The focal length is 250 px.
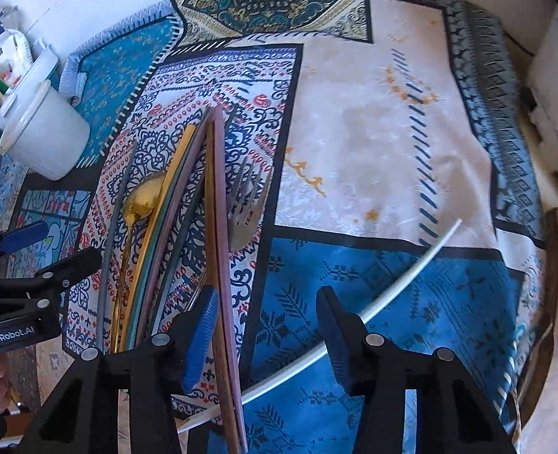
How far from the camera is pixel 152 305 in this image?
0.142 metres

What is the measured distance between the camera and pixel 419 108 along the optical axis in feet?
0.523

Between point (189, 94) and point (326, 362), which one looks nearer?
point (326, 362)

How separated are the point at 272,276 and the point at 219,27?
0.305m

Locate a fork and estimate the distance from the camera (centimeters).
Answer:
(248, 203), 15.1 centimeters

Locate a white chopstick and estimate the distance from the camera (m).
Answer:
(387,295), 0.122 m

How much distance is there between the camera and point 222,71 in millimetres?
200

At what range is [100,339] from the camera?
137mm

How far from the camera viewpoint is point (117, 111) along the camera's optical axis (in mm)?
209

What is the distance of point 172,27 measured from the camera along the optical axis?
23.8 centimetres

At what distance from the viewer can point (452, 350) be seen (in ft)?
0.359

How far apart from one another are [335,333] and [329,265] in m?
0.054

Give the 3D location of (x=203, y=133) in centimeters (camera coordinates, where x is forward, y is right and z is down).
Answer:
(17.4, -5.7, -7.2)

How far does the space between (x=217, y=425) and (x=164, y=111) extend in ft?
0.822

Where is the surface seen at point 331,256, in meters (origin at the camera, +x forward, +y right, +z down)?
(0.138, 0.030, 0.016)

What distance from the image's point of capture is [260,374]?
123mm

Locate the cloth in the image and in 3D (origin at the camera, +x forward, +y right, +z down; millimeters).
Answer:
(352,127), at (161, 53, -71)

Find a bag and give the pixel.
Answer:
(20, 67)

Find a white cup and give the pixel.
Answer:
(48, 135)

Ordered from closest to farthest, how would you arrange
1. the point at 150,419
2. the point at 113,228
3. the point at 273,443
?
the point at 150,419 < the point at 273,443 < the point at 113,228

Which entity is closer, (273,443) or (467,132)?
(273,443)

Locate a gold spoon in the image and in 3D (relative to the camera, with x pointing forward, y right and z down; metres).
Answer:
[144,201], at (0.159, -0.097, -0.019)

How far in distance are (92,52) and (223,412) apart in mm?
513
